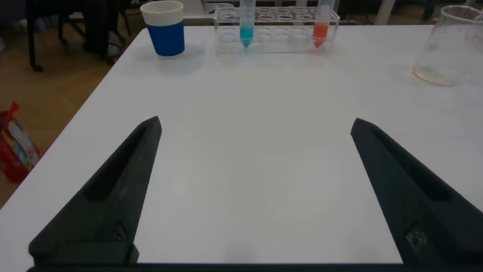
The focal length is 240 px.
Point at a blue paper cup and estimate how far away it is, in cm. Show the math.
Pixel: (161, 11)
Edge pixels: (148, 29), (182, 28)
Apparent size = √((182 - 148)² + (29 - 28)²) = 34 px
Real size ≈ 6.2 cm
Depth = focal length · real size / apparent size = 240 · 6.2 / 34 = 43.8 cm
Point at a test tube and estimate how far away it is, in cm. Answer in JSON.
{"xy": [324, 19], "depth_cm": 45.7}
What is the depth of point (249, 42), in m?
0.484
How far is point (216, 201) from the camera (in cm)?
25.5
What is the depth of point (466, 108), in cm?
36.7
